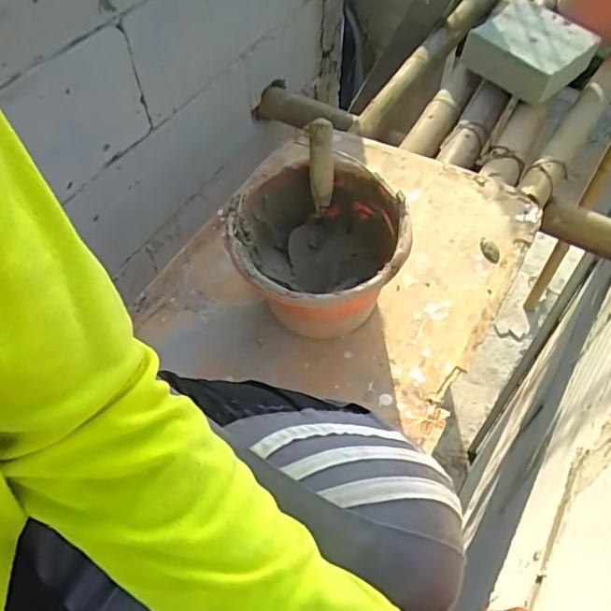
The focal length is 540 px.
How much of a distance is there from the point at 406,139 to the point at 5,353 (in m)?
1.050

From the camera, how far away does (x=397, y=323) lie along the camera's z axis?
801 mm

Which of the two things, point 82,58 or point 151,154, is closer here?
point 82,58

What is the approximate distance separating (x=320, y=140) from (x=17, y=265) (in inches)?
24.20

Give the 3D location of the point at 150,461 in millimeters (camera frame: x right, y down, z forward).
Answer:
(-75, 75, 264)

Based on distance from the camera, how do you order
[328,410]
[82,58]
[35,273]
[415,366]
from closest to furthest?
[35,273], [328,410], [415,366], [82,58]

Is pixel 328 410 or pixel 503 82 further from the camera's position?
pixel 503 82

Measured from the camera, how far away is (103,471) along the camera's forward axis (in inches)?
10.06

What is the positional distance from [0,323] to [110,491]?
105 mm

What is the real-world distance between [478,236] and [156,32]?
658mm

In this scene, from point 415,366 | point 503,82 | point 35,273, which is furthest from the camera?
point 503,82

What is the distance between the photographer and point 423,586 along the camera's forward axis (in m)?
0.324

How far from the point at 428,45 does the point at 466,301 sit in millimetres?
773

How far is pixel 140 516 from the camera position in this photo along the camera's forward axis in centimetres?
26.3

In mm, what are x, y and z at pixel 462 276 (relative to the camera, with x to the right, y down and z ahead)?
(247, -46, 857)

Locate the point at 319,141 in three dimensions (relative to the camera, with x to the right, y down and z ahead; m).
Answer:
(0.020, -0.231, 0.767)

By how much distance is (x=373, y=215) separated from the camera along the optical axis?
2.558 ft

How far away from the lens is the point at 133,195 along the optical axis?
104.2 cm

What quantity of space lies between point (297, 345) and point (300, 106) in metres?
0.746

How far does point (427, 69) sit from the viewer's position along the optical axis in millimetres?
1189

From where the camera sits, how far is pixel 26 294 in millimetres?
211

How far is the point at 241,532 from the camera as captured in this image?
0.893 ft

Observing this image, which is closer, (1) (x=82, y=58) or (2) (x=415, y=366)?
(2) (x=415, y=366)
